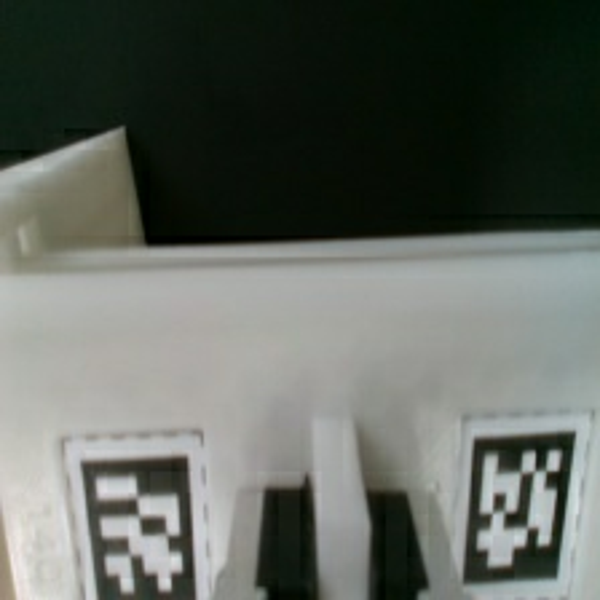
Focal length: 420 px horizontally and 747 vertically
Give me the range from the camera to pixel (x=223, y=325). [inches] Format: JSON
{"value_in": 4.0}

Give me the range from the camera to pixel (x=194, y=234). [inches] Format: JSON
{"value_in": 5.1}

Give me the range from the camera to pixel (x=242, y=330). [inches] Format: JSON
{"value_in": 4.0}

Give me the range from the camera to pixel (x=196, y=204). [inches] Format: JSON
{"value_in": 5.0}

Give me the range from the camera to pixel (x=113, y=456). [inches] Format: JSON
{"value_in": 4.2}

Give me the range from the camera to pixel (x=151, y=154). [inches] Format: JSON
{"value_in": 4.9}

